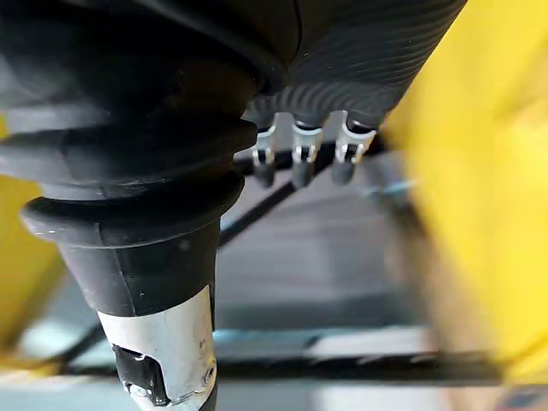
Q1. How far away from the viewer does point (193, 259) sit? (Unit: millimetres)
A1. 66

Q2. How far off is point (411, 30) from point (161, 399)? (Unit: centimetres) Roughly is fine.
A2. 13

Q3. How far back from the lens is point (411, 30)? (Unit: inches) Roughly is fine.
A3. 3

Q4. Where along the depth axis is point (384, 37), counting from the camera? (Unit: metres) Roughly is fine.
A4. 0.07

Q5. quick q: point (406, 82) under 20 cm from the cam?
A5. yes

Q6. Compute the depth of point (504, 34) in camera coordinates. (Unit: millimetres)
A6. 120

